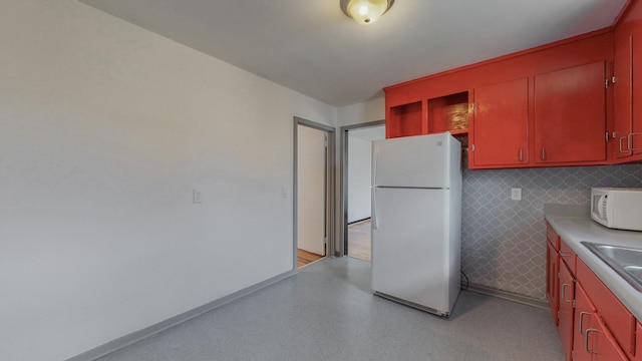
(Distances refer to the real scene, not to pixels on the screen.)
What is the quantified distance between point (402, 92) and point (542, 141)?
1.39 metres

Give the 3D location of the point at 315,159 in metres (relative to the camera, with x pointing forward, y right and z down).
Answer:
(4.04, -0.09, -0.33)

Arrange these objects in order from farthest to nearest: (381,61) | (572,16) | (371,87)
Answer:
(371,87)
(381,61)
(572,16)

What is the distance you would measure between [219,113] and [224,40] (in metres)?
0.65

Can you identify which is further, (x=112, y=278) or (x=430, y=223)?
(x=430, y=223)

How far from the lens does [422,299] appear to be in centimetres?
229

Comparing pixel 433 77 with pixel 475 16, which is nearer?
pixel 475 16

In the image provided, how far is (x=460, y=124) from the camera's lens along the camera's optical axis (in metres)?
2.79

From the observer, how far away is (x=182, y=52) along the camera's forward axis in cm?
216

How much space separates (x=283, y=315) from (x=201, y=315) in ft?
2.41

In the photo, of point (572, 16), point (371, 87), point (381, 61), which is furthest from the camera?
point (371, 87)

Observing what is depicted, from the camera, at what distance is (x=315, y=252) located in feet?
13.6

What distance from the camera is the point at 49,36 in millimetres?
1548

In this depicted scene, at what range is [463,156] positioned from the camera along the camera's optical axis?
2787mm

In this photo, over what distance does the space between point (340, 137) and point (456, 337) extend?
9.17 ft

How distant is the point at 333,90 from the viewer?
10.5 feet

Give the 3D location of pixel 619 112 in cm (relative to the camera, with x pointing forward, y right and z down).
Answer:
(171, 201, -46)

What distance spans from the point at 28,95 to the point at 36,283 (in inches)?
43.6

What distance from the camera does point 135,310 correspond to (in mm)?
1903

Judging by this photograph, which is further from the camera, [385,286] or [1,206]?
[385,286]

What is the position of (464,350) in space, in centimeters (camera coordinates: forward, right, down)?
(179, 101, 120)

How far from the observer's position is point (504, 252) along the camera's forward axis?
8.39 feet

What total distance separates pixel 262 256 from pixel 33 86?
2208 mm
